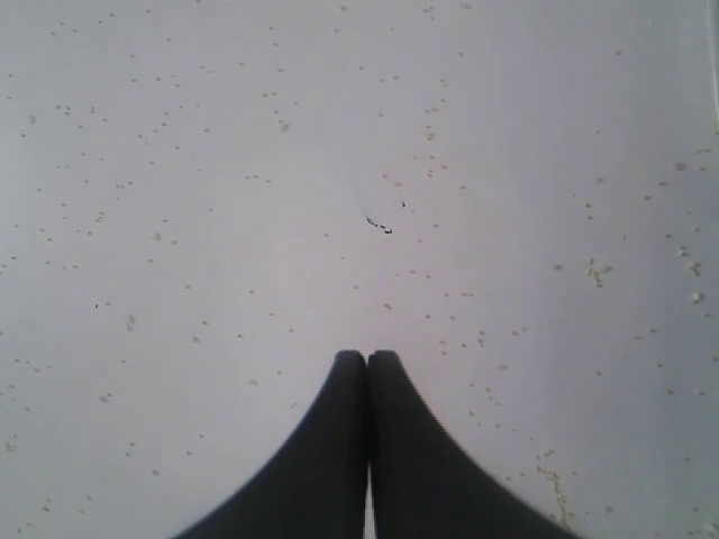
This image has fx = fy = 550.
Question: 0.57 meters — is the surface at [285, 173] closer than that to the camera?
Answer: Yes.

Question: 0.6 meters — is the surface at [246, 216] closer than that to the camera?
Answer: Yes.

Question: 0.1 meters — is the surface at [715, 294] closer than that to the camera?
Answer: No.

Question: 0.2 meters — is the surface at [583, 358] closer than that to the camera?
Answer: No.

